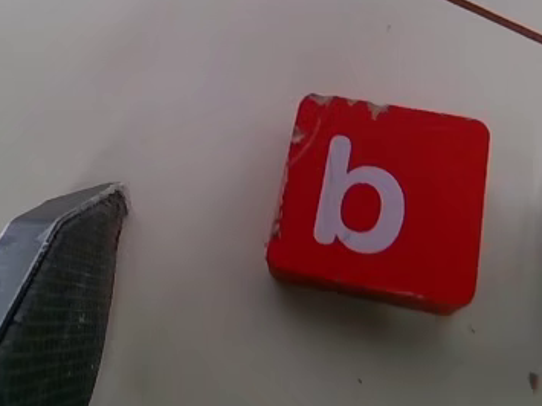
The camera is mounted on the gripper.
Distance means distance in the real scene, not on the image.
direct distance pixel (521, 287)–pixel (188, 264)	5.2 centimeters.
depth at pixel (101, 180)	10.2 centimeters.
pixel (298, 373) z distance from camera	9.1 centimeters.
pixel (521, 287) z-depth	9.7 centimeters.
